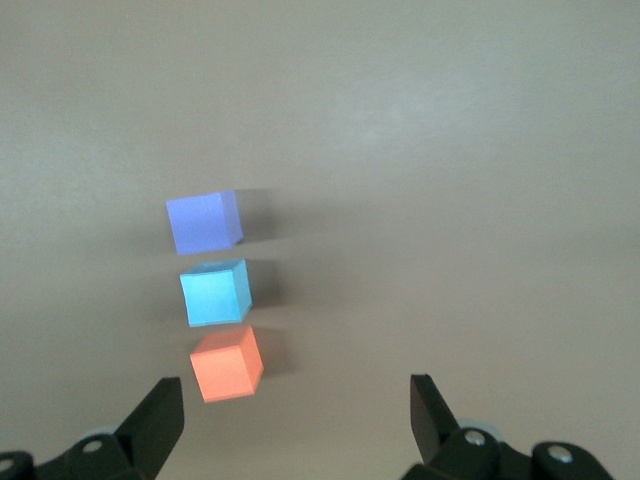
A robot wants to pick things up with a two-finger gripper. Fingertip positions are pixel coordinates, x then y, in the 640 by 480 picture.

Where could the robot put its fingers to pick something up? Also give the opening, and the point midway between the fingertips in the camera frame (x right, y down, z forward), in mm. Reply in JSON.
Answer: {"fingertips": [[197, 184], [220, 255]], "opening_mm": 85, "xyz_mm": [-129, -24, 442]}

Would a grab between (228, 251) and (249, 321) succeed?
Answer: Yes

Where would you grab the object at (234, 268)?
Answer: [[187, 268], [246, 317]]

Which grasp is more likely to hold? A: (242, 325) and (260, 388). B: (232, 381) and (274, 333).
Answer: A

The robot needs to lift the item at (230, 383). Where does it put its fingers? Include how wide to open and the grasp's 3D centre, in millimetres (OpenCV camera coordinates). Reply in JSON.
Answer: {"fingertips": [[245, 325], [257, 388]], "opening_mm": 86, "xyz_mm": [-88, 144, 478]}

